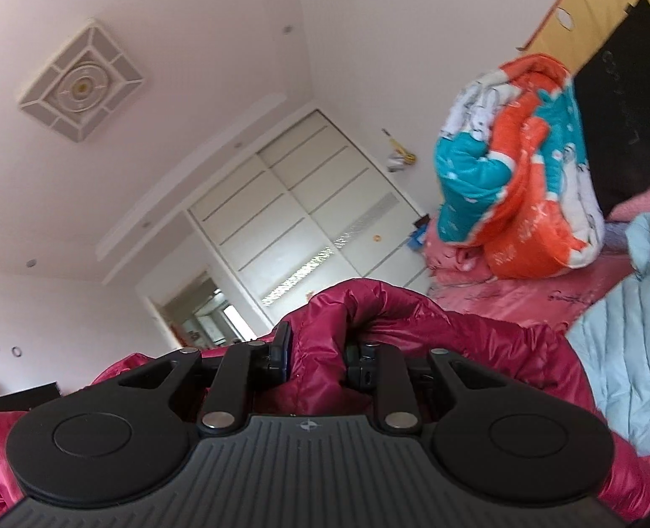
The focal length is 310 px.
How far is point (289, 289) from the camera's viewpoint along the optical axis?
258.4 centimetres

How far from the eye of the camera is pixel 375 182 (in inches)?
103.36

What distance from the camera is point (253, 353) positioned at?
9.0 centimetres

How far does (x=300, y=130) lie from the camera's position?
2.656 metres

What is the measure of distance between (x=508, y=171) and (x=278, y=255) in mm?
2204

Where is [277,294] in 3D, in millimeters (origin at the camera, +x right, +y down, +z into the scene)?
(-397, 259, 2597)

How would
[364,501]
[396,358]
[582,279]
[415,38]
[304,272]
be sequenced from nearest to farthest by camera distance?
[364,501]
[396,358]
[582,279]
[415,38]
[304,272]

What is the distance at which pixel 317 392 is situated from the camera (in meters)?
0.087

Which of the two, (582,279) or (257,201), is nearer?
(582,279)

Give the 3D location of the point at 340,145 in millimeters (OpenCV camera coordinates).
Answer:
(140, -1090, 2722)

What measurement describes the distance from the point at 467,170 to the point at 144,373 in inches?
28.24

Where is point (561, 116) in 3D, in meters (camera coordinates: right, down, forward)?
(0.543, -0.339, 0.500)

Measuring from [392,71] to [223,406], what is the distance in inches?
72.91

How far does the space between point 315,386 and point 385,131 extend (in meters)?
2.260

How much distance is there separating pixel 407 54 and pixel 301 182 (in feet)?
5.232

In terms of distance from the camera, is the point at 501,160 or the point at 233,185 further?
the point at 233,185

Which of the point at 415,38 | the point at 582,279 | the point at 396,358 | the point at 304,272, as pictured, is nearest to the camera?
the point at 396,358

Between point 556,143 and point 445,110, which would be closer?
point 556,143

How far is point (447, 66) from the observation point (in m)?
1.131

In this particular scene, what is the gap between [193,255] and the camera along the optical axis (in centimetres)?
285.2

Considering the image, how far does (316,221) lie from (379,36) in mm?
1610

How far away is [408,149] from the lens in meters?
2.029

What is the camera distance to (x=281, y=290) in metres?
2.594
